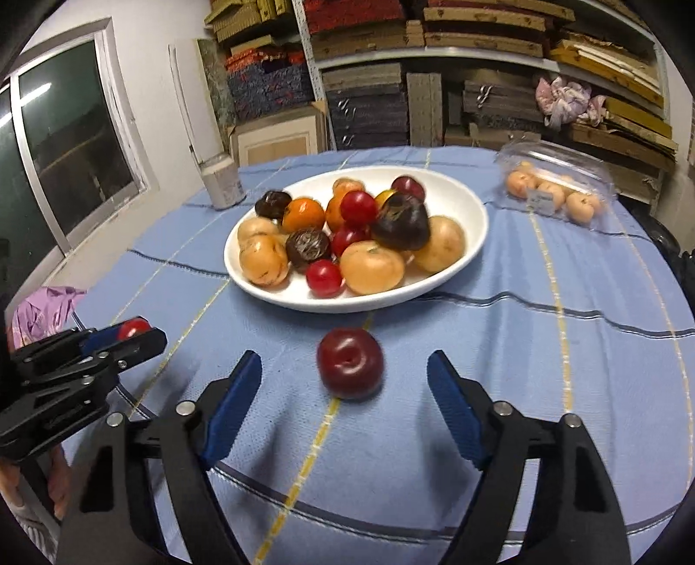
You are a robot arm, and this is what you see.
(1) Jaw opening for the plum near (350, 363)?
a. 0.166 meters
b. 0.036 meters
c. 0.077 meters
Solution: b
